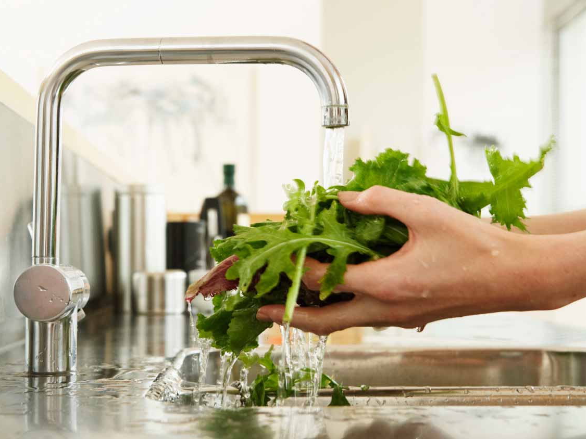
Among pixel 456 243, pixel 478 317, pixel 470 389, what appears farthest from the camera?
pixel 478 317

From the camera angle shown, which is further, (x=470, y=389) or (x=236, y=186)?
(x=236, y=186)

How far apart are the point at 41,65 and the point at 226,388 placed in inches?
164

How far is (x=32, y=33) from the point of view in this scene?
4260mm

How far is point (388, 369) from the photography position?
102cm

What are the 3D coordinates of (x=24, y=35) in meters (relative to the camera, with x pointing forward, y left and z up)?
(4.23, 1.68, 1.16)

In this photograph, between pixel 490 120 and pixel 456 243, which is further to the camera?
pixel 490 120

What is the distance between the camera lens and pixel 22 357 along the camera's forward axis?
0.82 m

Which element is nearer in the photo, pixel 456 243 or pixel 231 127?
pixel 456 243

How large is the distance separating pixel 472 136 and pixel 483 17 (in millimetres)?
698

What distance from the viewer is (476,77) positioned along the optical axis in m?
4.11

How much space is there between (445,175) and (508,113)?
19.8 inches

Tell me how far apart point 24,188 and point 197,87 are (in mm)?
3693

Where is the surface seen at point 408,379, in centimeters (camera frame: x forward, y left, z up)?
(104, -17, -24)

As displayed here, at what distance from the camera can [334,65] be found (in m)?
0.65

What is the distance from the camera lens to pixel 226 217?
222 cm

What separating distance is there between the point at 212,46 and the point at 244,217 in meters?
1.69

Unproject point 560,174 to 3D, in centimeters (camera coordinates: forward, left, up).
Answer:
(420, -159, 27)

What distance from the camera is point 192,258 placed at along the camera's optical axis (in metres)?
2.00

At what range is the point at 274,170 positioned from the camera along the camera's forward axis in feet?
14.7

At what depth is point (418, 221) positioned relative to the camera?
458 mm

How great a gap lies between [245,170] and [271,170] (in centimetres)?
17

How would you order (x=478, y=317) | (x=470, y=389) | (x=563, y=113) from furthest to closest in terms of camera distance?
(x=563, y=113)
(x=478, y=317)
(x=470, y=389)
